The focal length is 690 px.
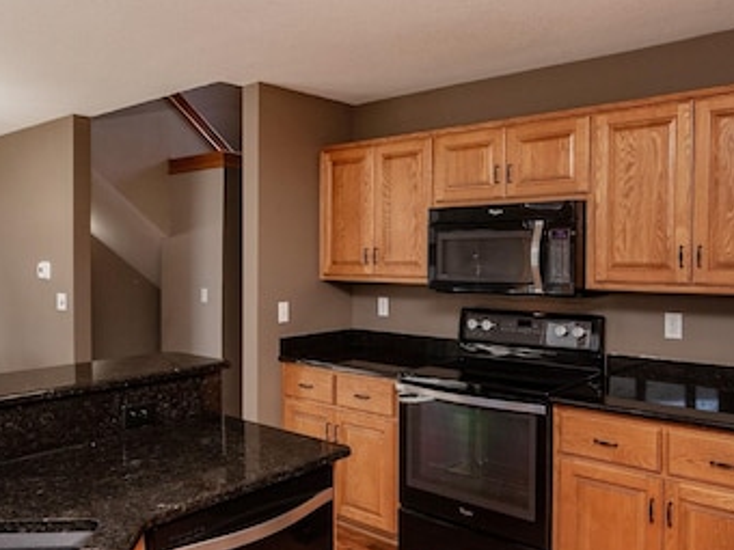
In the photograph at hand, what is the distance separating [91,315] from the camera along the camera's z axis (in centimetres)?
500

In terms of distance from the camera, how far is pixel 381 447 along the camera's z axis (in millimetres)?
3398

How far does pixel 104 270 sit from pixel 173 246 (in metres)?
0.86

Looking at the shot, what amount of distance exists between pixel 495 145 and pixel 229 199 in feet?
6.53

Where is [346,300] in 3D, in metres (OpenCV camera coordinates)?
(-0.13, 0.16, 4.21)

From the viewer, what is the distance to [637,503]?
260cm

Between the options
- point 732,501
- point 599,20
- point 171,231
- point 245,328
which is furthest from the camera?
point 171,231

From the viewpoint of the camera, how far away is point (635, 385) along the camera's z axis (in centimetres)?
309

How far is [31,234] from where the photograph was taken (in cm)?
479

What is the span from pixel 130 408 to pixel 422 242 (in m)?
1.94

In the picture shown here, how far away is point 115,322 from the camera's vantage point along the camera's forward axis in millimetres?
5428

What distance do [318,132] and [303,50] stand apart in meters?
0.87

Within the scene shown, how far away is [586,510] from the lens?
8.96 ft

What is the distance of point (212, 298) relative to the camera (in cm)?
461

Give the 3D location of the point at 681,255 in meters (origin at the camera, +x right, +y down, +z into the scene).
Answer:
(1.25, -0.07, 2.83)

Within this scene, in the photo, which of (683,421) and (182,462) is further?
(683,421)

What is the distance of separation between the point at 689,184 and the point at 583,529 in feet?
4.68

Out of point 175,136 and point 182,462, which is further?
point 175,136

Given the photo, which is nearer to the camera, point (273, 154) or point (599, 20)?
point (599, 20)

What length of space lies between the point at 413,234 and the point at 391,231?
137mm

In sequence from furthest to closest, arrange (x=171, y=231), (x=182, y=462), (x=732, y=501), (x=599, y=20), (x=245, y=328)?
1. (x=171, y=231)
2. (x=245, y=328)
3. (x=599, y=20)
4. (x=732, y=501)
5. (x=182, y=462)

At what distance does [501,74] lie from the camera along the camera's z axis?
3677 mm

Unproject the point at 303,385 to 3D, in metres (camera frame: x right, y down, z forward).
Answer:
(-0.35, 0.60, 3.68)
